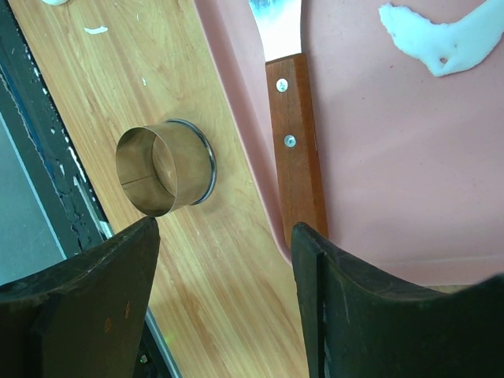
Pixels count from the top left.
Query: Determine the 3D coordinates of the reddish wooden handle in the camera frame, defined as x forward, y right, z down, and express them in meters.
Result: (0.181, 0.029, -0.049)
